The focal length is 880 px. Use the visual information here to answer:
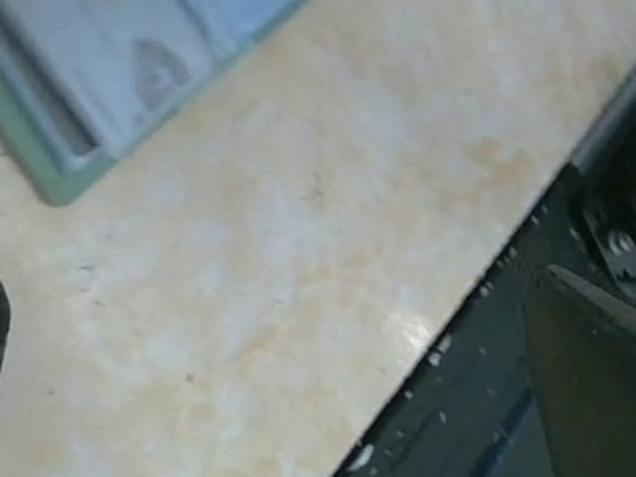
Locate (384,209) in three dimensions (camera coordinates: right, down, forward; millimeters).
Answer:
(28, -13, 375)

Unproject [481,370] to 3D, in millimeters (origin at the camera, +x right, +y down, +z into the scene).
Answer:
(75, 60, 414)

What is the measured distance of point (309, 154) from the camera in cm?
34.6

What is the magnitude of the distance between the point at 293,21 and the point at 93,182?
0.11m

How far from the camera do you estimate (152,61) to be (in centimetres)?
28.1

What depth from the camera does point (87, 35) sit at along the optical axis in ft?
0.87

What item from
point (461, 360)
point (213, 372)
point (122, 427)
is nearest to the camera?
point (122, 427)

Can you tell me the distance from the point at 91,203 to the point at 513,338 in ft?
0.77

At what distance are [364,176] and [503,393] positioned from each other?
133mm

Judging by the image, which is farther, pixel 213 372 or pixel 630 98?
pixel 630 98

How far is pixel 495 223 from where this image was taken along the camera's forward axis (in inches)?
16.85

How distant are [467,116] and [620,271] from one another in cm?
14.1

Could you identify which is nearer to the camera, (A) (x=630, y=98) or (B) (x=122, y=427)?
(B) (x=122, y=427)

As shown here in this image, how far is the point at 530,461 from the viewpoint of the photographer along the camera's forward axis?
0.43 m

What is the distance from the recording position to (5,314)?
14.6 cm

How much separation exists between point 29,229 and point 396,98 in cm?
18.0

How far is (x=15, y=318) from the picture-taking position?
0.26 metres

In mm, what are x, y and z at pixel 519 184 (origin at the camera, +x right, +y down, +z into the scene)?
(101, -27, 444)

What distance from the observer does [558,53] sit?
0.47 m

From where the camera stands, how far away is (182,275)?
0.995 ft

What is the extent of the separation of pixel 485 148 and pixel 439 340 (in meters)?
0.10

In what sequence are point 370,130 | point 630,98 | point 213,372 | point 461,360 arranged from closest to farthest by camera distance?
point 213,372
point 370,130
point 461,360
point 630,98
